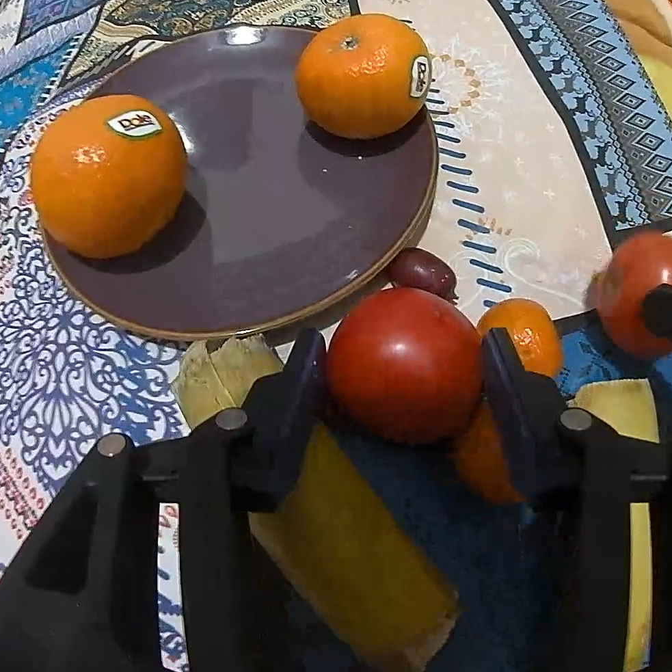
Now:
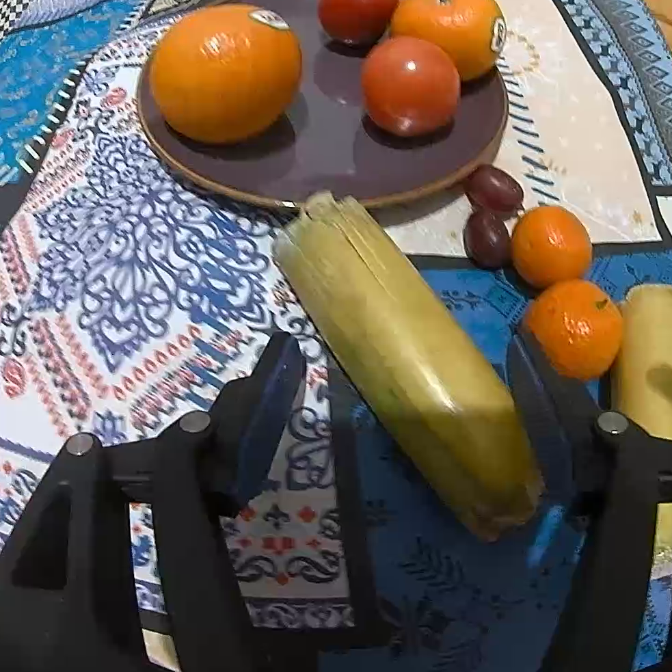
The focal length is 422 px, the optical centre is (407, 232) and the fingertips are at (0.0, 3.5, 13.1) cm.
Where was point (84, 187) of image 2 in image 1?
[12, 301]
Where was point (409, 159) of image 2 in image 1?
[322, 251]
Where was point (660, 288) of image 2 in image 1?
[617, 384]
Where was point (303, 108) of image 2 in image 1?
[203, 194]
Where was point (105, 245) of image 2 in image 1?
[32, 377]
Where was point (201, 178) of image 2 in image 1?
[97, 307]
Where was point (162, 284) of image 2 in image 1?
[86, 418]
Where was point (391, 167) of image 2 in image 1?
[300, 264]
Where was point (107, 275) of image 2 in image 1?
[38, 410]
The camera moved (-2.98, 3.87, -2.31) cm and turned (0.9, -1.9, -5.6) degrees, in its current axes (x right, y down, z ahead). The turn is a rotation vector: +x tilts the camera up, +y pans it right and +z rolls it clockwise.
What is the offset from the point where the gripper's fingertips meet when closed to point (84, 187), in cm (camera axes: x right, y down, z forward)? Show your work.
In image 1: (12, 301)
Lens distortion: too large to triangulate
Depth ≈ 16.0 cm
Right of the camera ≈ -15.7 cm
Down from the camera ≈ -2.2 cm
From the fingertips = (right, down, depth) - fingertips = (-15.7, -2.2, 16.0) - (0.0, 3.5, 13.1) = (-15.7, -5.7, 2.9) cm
Between the fingers? no
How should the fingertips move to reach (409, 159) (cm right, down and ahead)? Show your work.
In image 1: (322, 251)
Lens distortion: small
With the camera's turn undone = (322, 251) rotated by (-0.9, 1.9, 5.6) degrees = (335, 250)
Parallax in y = 250 - 159 = 91 px
Pixels from centre = 250 - 232 = 18 px
Depth = (focal length * move down - pixels from centre * move ahead) / parallax = (422 * 3.87 - 18 * (-2.31)) / 91 = (1633.14 - (-41.58)) / 91 = 1674.72 / 91 = 18.4 cm
Right of the camera = (x - centre x) * depth / focal length = (409 - 407) * 18.4 / 422 = 0.1 cm
Down from the camera = (y - centre y) * depth / focal length = (159 - 232) * 18.4 / 422 = -3.2 cm
From the fingertips = (right, down, depth) - fingertips = (0.1, -3.2, 18.4) - (0.0, 3.5, 13.1) = (0.1, -6.7, 5.3) cm
Between the fingers? no
